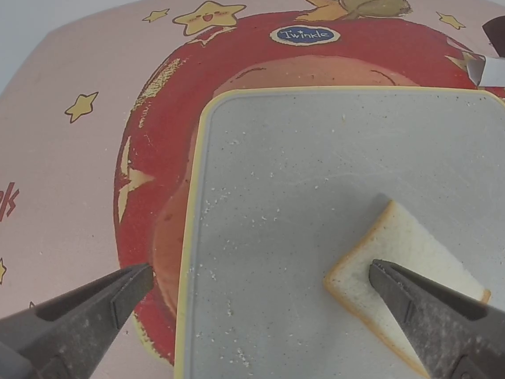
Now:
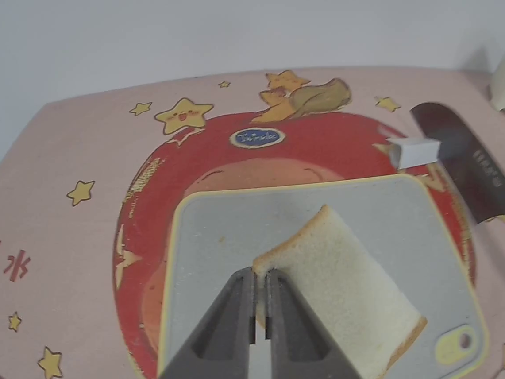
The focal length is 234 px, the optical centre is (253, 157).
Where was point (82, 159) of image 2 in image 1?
[85, 72]
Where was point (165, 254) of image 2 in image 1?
[187, 171]
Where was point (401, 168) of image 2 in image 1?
[481, 85]
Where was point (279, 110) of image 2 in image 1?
[328, 11]
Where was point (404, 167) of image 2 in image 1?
[484, 84]
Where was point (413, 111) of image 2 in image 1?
[485, 27]
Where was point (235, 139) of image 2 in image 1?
[277, 35]
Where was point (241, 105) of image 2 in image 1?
[280, 5]
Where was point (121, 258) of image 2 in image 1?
[125, 180]
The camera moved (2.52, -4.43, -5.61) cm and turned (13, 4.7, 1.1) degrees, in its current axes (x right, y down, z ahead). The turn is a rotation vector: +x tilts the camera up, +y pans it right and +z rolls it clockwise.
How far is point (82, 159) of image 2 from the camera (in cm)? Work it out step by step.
Match in image 1: (85, 72)
Lens distortion: too large to triangulate
Depth ≈ 27.5 cm
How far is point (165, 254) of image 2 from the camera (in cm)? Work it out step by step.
Match in image 1: (187, 171)
Lens distortion: too large to triangulate
Depth ≈ 18.7 cm
